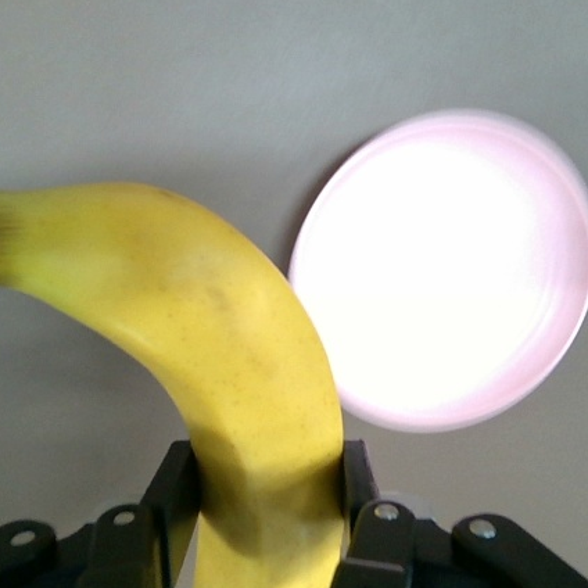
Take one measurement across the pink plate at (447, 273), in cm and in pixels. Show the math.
Physical size ≈ 20.0 cm
Opposite edges: (392, 128), (512, 406)
Size in the image = √((512 - 392)² + (406 - 128)²) = 303 px
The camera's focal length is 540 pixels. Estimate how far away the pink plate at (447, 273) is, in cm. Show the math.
Distance from the camera = focal length · physical size / size in the image = 540 · 20.0 / 303 = 35.6 cm
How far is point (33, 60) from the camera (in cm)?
28.9
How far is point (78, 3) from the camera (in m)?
0.286
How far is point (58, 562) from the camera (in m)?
0.108
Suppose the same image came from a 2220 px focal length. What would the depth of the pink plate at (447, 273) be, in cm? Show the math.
Distance from the camera = focal length · physical size / size in the image = 2220 · 20.0 / 303 = 146.5 cm
